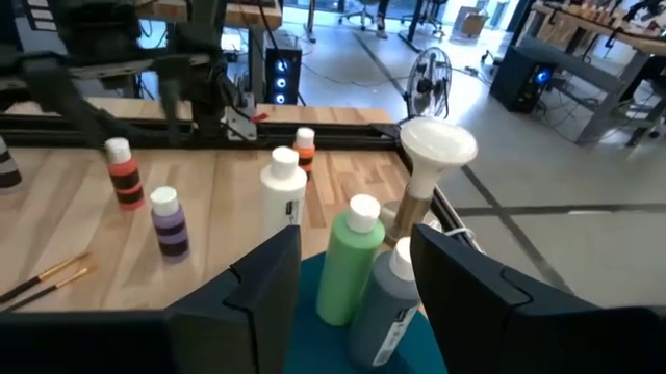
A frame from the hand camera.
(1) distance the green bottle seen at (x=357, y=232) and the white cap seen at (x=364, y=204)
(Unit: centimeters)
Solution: 2.7 cm
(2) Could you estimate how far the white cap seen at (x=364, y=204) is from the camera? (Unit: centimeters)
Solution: 29.8 cm
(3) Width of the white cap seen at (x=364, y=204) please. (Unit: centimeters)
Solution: 2.5 cm
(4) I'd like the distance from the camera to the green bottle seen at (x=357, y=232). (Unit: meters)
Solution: 0.303 m
